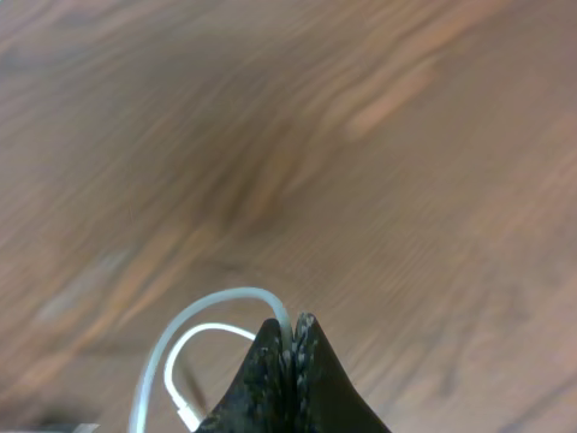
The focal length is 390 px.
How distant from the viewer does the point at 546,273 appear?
0.289 meters

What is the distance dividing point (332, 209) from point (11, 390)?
0.873ft

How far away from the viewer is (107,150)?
32.7 centimetres

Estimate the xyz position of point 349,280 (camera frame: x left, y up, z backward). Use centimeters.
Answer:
(-4.5, -4.7, -28.9)

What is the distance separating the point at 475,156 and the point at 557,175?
0.064 meters

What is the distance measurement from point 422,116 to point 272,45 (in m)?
0.150

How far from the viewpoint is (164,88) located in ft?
1.135

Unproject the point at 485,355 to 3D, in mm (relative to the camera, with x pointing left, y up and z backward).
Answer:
(-136, -96, -272)

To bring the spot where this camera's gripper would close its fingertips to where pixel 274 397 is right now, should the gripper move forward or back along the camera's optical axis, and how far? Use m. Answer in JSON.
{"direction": "back", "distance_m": 0.024}

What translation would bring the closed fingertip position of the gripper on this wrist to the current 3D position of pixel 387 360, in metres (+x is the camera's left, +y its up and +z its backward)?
(-0.071, -0.065, -0.177)

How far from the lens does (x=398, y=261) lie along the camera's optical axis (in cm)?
29.3

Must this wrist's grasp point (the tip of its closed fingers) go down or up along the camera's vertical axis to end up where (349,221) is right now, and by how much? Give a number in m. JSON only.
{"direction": "up", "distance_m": 0.030}

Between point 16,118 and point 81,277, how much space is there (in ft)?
0.541

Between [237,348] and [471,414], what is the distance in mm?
163

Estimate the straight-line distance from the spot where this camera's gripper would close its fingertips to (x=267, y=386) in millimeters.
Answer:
30

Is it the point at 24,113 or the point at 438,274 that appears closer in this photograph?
the point at 438,274

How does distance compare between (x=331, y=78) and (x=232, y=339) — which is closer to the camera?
(x=232, y=339)

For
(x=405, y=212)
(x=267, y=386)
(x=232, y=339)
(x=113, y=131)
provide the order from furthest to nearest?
(x=113, y=131) > (x=405, y=212) > (x=232, y=339) > (x=267, y=386)

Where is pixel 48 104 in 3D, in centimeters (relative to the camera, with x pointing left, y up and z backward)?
(21.7, 10.1, -34.4)

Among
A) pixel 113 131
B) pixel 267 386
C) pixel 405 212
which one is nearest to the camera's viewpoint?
pixel 267 386

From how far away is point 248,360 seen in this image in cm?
7.2

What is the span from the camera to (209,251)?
29.8 cm

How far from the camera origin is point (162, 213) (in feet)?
1.013

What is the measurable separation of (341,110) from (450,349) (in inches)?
8.07

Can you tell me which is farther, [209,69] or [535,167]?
[209,69]

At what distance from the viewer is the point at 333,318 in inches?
11.08

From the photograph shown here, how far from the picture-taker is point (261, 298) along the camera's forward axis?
0.286 m
